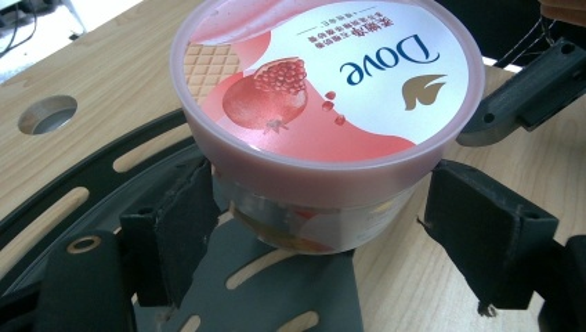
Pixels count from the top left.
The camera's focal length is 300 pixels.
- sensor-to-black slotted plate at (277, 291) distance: 6.8 in
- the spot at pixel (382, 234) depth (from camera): 7.5 in
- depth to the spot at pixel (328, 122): 2.7 in
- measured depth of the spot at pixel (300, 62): 3.1 in
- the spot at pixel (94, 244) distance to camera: 2.5 in
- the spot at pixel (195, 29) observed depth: 3.3 in
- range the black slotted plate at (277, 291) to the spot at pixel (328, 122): 5.2 in
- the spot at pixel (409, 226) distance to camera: 7.6 in
